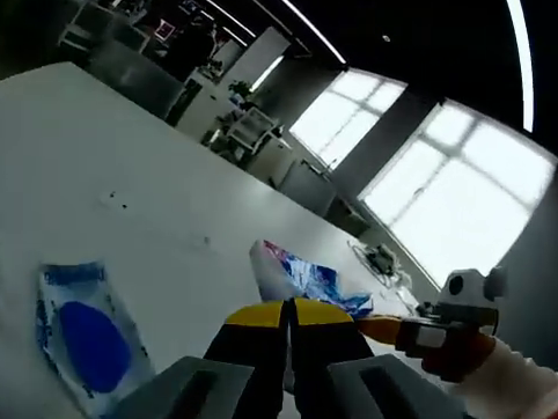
- Who's farther from the camera here, the surface at (390, 242) or the surface at (142, 258)?
- The surface at (390, 242) lies farther out.
- Give me the depth of the surface at (103, 198).
- 0.37 m, roughly.
- Camera distance of the surface at (268, 65)?
- 5.11 m, roughly.
